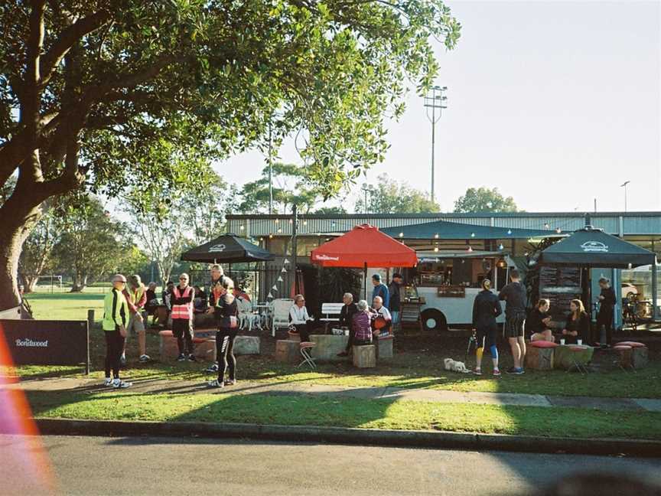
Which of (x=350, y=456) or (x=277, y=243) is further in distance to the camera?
(x=277, y=243)

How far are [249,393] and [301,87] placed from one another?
19.2 ft

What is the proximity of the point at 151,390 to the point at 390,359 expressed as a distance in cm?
555

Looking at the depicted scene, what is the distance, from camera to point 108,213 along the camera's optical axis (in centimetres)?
6675

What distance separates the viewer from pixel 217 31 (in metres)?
11.5

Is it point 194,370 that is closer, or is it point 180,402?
point 180,402

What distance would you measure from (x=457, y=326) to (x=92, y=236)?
56.9 m

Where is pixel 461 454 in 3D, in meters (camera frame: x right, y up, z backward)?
(1.51, -2.37, -7.07)

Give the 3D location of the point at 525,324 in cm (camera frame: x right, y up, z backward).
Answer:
(492, -192, -1546)

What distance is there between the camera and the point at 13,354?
11547 millimetres

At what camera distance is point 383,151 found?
41.2 feet

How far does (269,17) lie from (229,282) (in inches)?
204

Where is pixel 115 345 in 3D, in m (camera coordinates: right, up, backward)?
(-3.56, -1.61, -10.16)

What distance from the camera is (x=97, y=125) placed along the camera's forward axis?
15773 millimetres

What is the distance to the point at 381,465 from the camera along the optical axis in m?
6.50

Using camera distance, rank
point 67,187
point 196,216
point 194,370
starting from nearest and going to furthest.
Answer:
1. point 194,370
2. point 67,187
3. point 196,216

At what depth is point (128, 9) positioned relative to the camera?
11.3m

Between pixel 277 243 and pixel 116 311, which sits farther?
pixel 277 243

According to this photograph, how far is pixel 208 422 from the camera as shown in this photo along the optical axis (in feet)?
25.6

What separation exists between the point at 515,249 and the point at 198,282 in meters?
18.5

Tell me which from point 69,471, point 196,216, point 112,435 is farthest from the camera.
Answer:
point 196,216

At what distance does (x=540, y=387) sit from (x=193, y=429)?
5.88 meters

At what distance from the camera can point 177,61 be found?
38.4 ft
